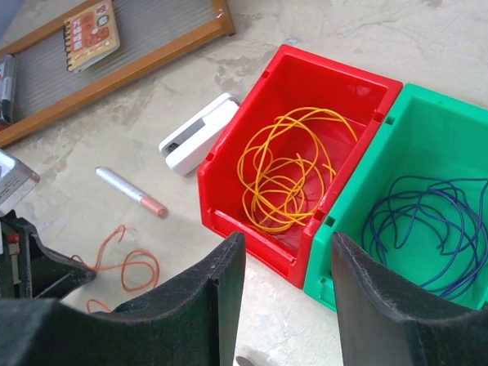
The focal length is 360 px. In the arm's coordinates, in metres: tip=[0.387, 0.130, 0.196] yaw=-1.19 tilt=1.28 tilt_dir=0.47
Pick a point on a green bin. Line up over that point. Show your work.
Green bin: pixel (469, 122)
Where the gripper would land: (352, 291)
Error right in the image: about 0.103 m
Error up in the image: about 0.104 m
Image right, in the arm's axes = (cos(yaw), sin(yaw)) = (cos(-1.19), sin(-1.19)) = (0.372, -0.928)
Image up, in the arm's axes = (-sin(yaw), cos(yaw)) = (0.928, 0.372)
Move = error right * image right + error up * image up = 0.103 * (0.372, -0.928) + 0.104 * (0.928, 0.372) = (0.135, -0.057) m
Target = tip + move = (0.387, 0.130) + (0.135, -0.057) = (0.522, 0.073) m
Distance to move = sqrt(0.135^2 + (-0.057)^2) = 0.147 m
Lined up already (within 0.02 m)? 0.147 >= 0.02, so no
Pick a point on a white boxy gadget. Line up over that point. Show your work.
White boxy gadget: pixel (199, 135)
Where the gripper would land: (352, 291)
Error right in the image: about -0.148 m
Error up in the image: about 0.167 m
Image right, in the arm's axes = (cos(yaw), sin(yaw)) = (cos(-1.19), sin(-1.19)) = (0.372, -0.928)
Image up, in the arm's axes = (-sin(yaw), cos(yaw)) = (0.928, 0.372)
Move = error right * image right + error up * image up = -0.148 * (0.372, -0.928) + 0.167 * (0.928, 0.372) = (0.100, 0.199) m
Target = tip + move = (0.387, 0.130) + (0.100, 0.199) = (0.487, 0.329) m
Distance to move = sqrt(0.100^2 + 0.199^2) = 0.223 m
Lined up already (within 0.02 m)? 0.223 >= 0.02, so no
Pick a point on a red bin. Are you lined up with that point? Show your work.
Red bin: pixel (297, 82)
Where the gripper would land: (352, 291)
Error right in the image: about -0.027 m
Error up in the image: about 0.182 m
Image right, in the arm's axes = (cos(yaw), sin(yaw)) = (cos(-1.19), sin(-1.19)) = (0.372, -0.928)
Image up, in the arm's axes = (-sin(yaw), cos(yaw)) = (0.928, 0.372)
Move = error right * image right + error up * image up = -0.027 * (0.372, -0.928) + 0.182 * (0.928, 0.372) = (0.159, 0.093) m
Target = tip + move = (0.387, 0.130) + (0.159, 0.093) = (0.546, 0.223) m
Distance to move = sqrt(0.159^2 + 0.093^2) = 0.184 m
Lined up (within 0.02 m)? 0.184 >= 0.02, so no
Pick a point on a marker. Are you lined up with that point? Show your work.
Marker: pixel (132, 192)
Where the gripper would land: (352, 291)
Error right in the image: about -0.245 m
Error up in the image: about 0.121 m
Image right, in the arm's axes = (cos(yaw), sin(yaw)) = (cos(-1.19), sin(-1.19)) = (0.372, -0.928)
Image up, in the arm's axes = (-sin(yaw), cos(yaw)) = (0.928, 0.372)
Move = error right * image right + error up * image up = -0.245 * (0.372, -0.928) + 0.121 * (0.928, 0.372) = (0.021, 0.272) m
Target = tip + move = (0.387, 0.130) + (0.021, 0.272) = (0.408, 0.402) m
Distance to move = sqrt(0.021^2 + 0.272^2) = 0.273 m
Lined up (within 0.02 m)? 0.273 >= 0.02, so no
